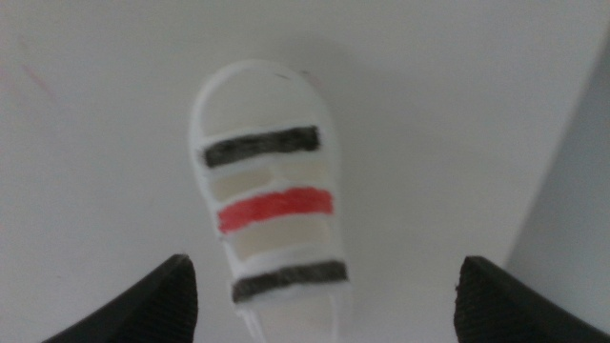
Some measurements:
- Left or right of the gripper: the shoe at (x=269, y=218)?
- Left
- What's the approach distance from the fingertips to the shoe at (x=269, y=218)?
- Approximately 0.033 m
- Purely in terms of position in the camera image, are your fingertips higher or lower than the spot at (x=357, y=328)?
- Higher
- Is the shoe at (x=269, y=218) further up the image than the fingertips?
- Yes
